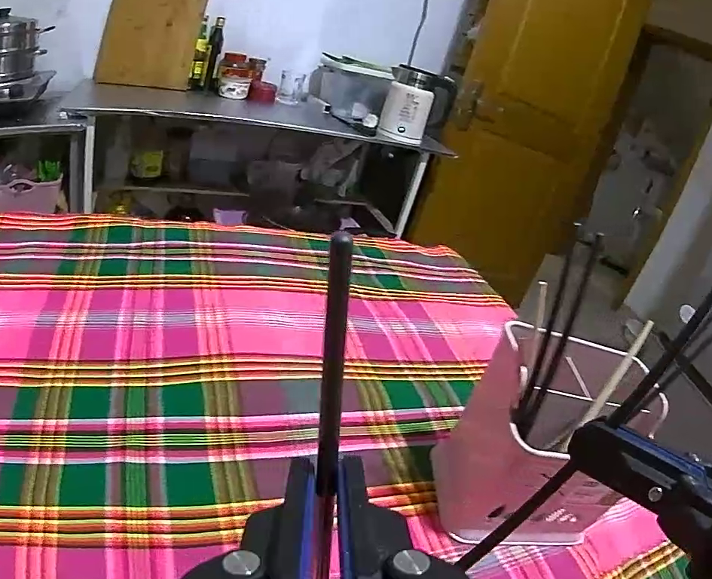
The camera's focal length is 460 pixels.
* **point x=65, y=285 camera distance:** 0.42 m
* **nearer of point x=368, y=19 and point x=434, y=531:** Point x=434, y=531
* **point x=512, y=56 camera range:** 1.44 m
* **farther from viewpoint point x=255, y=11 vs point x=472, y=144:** Point x=472, y=144
